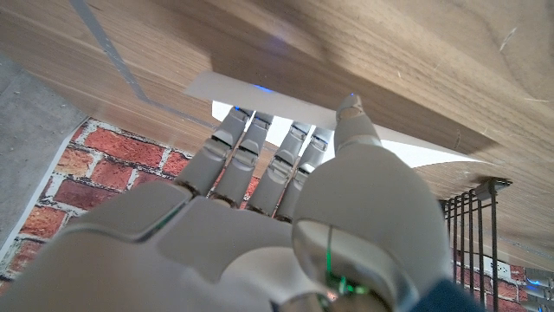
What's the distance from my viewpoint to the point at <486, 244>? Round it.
51 cm
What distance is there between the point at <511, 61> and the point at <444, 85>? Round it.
3 cm
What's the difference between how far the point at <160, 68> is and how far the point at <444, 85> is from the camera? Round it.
8 cm
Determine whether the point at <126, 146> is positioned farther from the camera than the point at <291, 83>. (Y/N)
Y
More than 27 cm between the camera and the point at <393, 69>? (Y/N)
N
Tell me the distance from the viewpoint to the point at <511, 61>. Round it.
12 cm
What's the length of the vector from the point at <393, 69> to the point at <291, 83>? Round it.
9 cm
